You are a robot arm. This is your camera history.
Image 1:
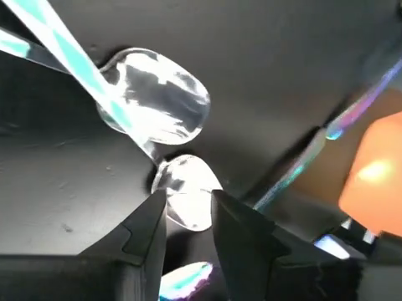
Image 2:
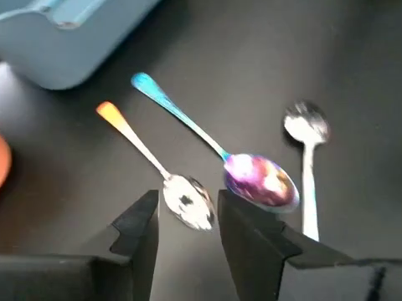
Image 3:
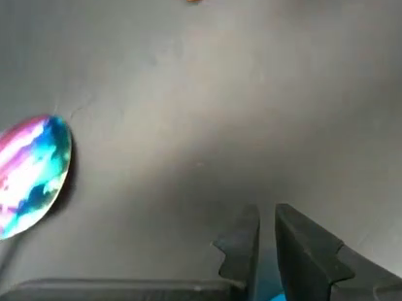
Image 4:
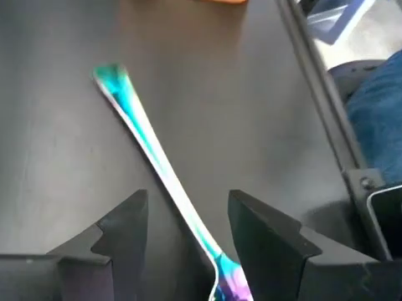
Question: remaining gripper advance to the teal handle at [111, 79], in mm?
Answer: 82 mm

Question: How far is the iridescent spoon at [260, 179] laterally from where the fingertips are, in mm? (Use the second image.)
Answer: 68 mm to the right

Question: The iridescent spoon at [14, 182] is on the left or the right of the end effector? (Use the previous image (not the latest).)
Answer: left

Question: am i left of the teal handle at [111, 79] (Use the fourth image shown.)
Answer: no

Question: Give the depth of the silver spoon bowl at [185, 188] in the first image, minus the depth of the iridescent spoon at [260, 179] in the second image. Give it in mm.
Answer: -62 mm

